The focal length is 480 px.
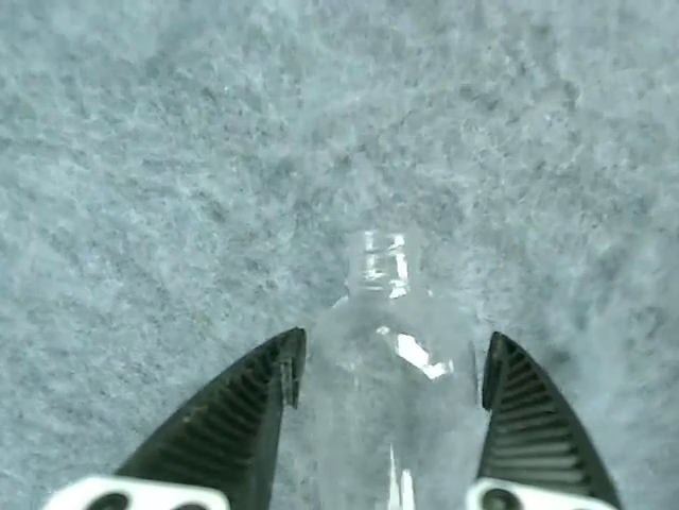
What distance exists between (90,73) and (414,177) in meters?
0.090

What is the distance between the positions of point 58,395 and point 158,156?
0.073m

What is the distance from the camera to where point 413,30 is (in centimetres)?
12.7

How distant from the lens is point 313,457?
14.2 centimetres

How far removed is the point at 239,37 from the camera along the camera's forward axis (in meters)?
0.126

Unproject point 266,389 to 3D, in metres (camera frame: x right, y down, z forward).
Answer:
(-0.018, 0.029, 0.103)

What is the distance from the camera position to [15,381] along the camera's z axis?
135mm

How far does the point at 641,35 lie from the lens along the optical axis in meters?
0.130

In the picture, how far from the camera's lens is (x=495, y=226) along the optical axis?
0.135 meters

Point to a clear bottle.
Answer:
[395, 386]

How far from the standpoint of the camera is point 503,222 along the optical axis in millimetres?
135

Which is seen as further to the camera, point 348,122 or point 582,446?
point 348,122

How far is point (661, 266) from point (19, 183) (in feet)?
0.588

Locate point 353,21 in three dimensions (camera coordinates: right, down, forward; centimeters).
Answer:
(0.0, -6.1, 12.6)

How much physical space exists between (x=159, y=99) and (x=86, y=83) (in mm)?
19

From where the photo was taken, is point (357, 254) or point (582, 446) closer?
point (582, 446)

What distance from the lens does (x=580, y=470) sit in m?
0.082
